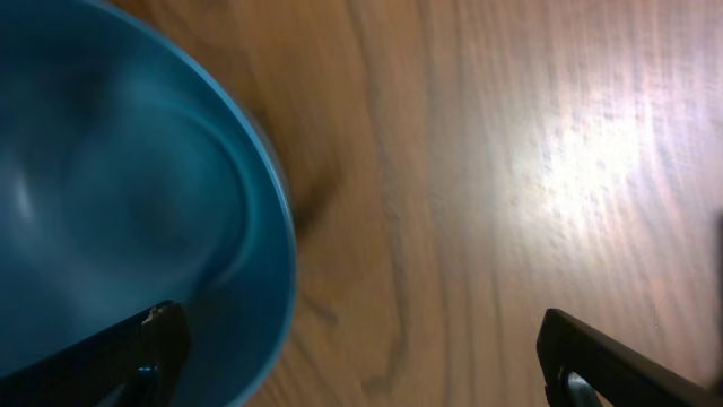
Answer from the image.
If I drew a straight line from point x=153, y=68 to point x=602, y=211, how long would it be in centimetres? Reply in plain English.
Approximately 21.9 cm.
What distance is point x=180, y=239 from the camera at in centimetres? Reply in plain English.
I'd estimate 18.7 cm.
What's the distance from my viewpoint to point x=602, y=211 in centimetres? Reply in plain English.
I'd say 18.0 cm.
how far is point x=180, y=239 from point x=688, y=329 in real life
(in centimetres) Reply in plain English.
Approximately 27.6 cm.
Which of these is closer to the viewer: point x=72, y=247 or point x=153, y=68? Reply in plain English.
Point x=153, y=68 is nearer the lens.
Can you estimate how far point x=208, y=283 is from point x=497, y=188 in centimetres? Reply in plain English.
It's about 15.4 cm.
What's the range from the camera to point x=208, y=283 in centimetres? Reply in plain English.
Estimated at 19.0 cm.
